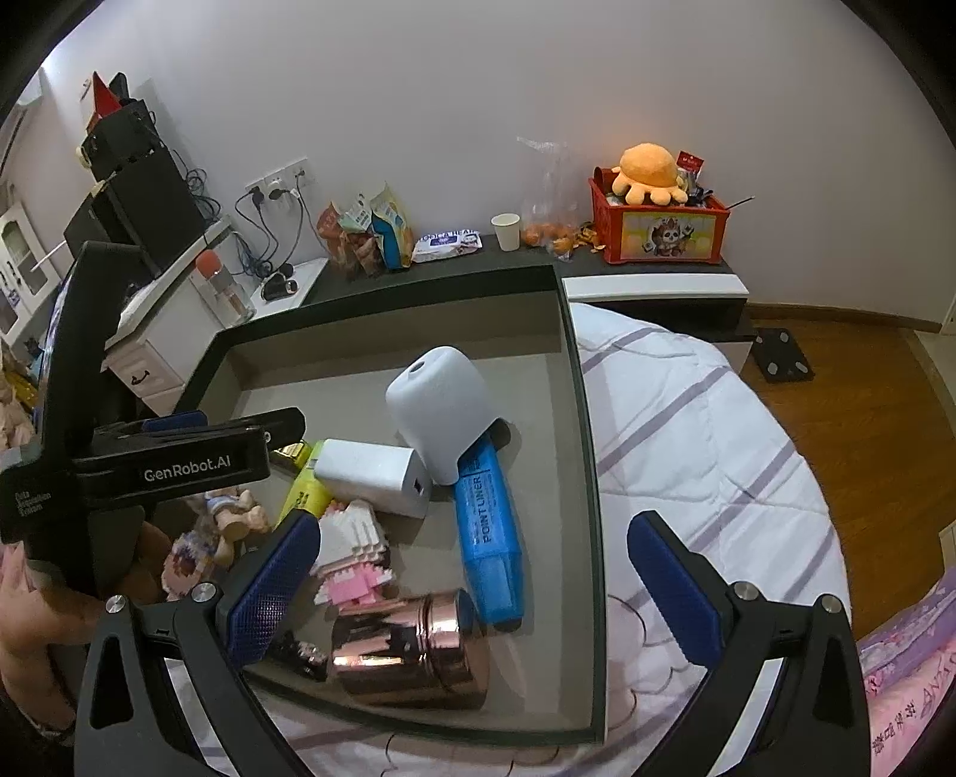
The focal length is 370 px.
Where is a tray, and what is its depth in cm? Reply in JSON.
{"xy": [330, 357], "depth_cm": 26.5}
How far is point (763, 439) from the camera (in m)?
0.167
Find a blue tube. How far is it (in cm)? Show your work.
Location: (486, 522)
Edge pixels: (459, 536), (514, 523)
Size in pixels = √((514 − 459)² + (536 − 523)²) = 57 px
True size ≈ 2.6 cm
Distance from the camera = focal length × true size / size in pixels = 370 × 2.6 / 57 = 16.9 cm
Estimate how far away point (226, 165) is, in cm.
77.9
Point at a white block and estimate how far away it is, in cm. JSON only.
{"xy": [386, 476], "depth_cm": 16.0}
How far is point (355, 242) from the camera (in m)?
0.918
